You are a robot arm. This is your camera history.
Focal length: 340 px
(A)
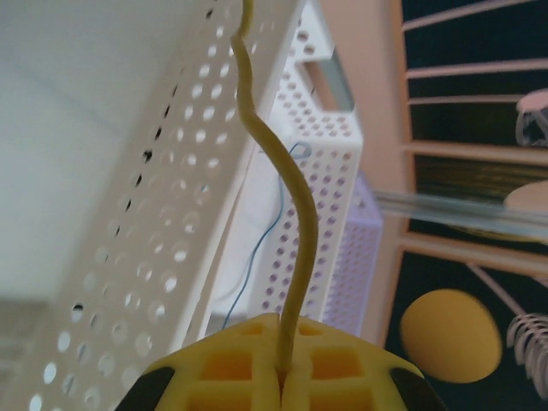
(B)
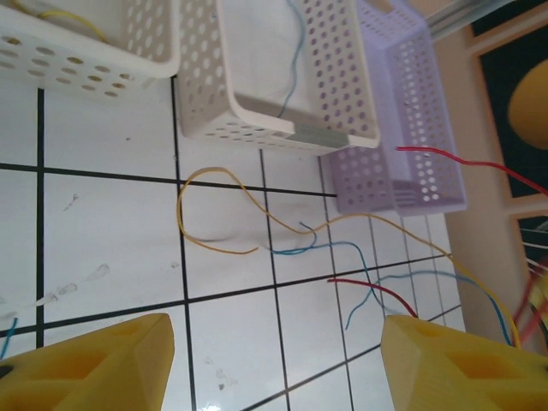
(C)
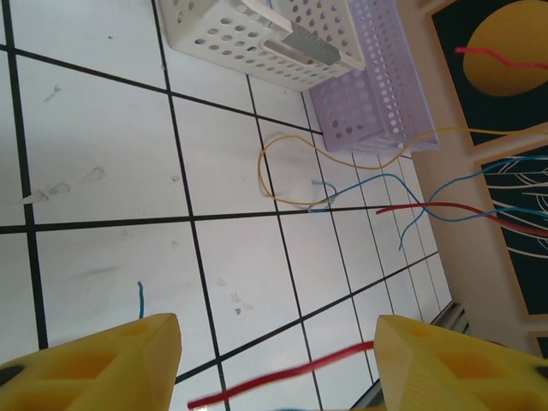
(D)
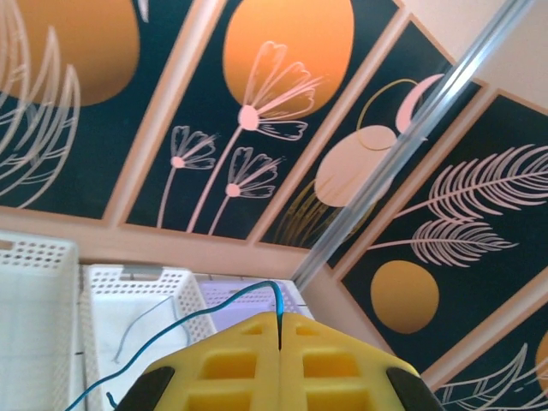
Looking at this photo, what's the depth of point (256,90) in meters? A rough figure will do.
0.62 meters
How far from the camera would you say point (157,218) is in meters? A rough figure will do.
0.71 meters
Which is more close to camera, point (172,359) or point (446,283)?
point (172,359)
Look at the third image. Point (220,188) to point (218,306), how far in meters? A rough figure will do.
0.09 meters
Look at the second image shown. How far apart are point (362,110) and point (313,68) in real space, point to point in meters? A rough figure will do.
0.10 meters
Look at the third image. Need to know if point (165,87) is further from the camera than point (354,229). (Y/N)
N
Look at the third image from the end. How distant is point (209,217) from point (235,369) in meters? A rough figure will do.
0.13 meters
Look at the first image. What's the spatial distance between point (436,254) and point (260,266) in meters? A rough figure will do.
0.52 meters
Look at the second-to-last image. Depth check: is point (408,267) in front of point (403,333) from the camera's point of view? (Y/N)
N
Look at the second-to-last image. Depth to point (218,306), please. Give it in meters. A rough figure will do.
0.24 meters
